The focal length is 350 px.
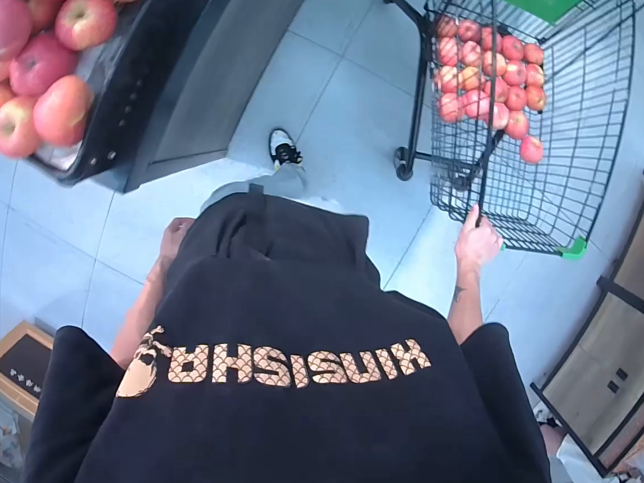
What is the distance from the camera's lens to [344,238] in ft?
1.597

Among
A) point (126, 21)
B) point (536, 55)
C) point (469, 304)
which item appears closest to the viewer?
point (126, 21)

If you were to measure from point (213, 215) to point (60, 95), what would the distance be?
0.878 ft

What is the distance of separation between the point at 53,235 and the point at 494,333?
1630mm

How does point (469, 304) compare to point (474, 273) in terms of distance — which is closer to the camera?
point (469, 304)

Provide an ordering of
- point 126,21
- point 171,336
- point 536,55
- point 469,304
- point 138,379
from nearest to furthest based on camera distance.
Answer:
1. point 138,379
2. point 171,336
3. point 126,21
4. point 469,304
5. point 536,55

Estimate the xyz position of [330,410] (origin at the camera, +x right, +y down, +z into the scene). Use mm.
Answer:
(7, 114, 214)

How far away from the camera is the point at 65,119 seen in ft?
0.855

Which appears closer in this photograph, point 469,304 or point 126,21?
point 126,21

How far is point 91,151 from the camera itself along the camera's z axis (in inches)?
13.03

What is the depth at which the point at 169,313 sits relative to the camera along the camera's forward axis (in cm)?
26.2

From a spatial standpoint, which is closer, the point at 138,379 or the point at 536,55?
the point at 138,379

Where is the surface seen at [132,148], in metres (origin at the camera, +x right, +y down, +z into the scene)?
(-0.266, -0.132, 0.423)

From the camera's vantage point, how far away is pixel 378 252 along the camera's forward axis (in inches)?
53.27

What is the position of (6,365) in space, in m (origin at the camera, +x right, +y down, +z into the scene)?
(-1.334, 0.539, 0.931)

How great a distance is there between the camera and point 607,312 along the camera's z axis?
1.299m

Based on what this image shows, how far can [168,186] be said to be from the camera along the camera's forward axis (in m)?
1.211

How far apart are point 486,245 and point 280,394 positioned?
501 mm

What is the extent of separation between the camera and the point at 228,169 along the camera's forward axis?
4.041 ft

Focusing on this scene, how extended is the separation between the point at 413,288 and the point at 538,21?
1.144 metres

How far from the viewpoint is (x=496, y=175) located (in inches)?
35.05

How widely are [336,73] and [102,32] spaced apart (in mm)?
1058

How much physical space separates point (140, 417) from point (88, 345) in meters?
0.143
